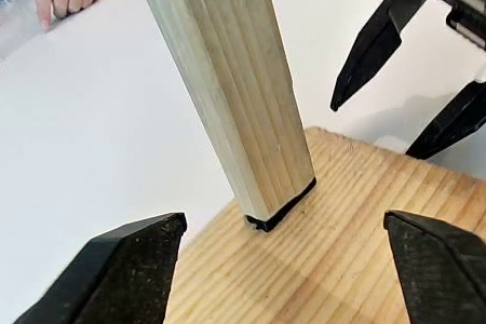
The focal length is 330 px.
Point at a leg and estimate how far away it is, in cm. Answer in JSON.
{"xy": [208, 0], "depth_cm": 10.4}
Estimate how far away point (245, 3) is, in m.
0.112
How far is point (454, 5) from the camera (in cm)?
17.3
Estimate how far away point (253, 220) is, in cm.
16.1
